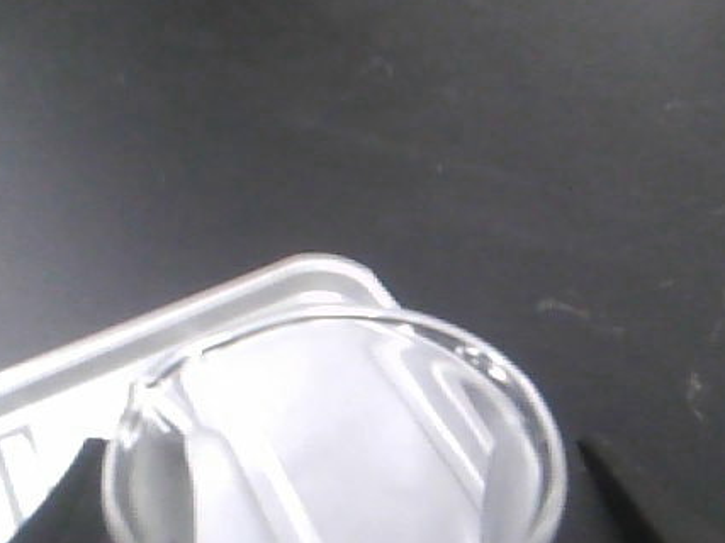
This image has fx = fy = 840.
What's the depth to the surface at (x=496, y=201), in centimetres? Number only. 26.9
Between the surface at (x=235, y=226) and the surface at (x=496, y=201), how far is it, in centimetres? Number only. 8.3
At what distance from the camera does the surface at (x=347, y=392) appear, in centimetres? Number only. 14.0
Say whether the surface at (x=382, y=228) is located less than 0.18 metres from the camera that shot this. no
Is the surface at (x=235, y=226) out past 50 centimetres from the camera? no
